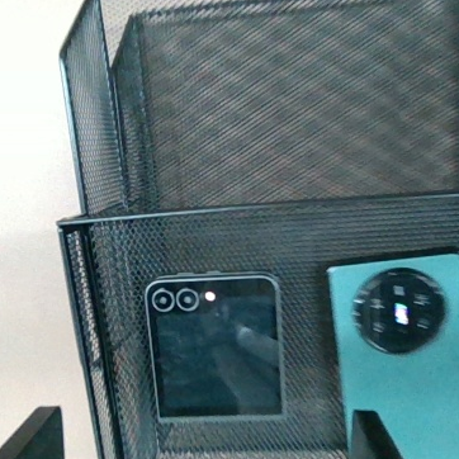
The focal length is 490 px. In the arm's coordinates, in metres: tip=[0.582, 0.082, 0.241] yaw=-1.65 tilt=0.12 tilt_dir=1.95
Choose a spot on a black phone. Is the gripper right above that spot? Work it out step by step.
Black phone: pixel (216, 346)
Where the gripper would land: (242, 322)
Error right in the picture: about -0.015 m
Error up in the picture: about -0.014 m
Picture right, in the arm's axes = (cos(yaw), sin(yaw)) = (cos(-1.65), sin(-1.65)) = (-0.079, -0.997)
Picture up, in the arm's axes = (-sin(yaw), cos(yaw)) = (0.997, -0.079)
Move = error right * picture right + error up * picture up = -0.015 * (-0.079, -0.997) + (-0.014) * (0.997, -0.079) = (-0.013, 0.016) m
Target = tip + move = (0.582, 0.082) + (-0.013, 0.016) = (0.569, 0.098) m
Distance to move = sqrt((-0.013)^2 + 0.016^2) = 0.021 m
Lined up (within 0.02 m)? 0.021 >= 0.02, so no
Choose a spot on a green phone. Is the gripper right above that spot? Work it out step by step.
Green phone: pixel (411, 369)
Where the gripper would land: (242, 322)
Error right in the picture: about 0.087 m
Error up in the picture: about -0.022 m
Picture right, in the arm's axes = (cos(yaw), sin(yaw)) = (cos(-1.65), sin(-1.65)) = (-0.079, -0.997)
Picture up, in the arm's axes = (-sin(yaw), cos(yaw)) = (0.997, -0.079)
Move = error right * picture right + error up * picture up = 0.087 * (-0.079, -0.997) + (-0.022) * (0.997, -0.079) = (-0.029, -0.085) m
Target = tip + move = (0.582, 0.082) + (-0.029, -0.085) = (0.553, -0.003) m
Distance to move = sqrt((-0.029)^2 + (-0.085)^2) = 0.090 m
Lined up (within 0.02 m)? 0.090 >= 0.02, so no
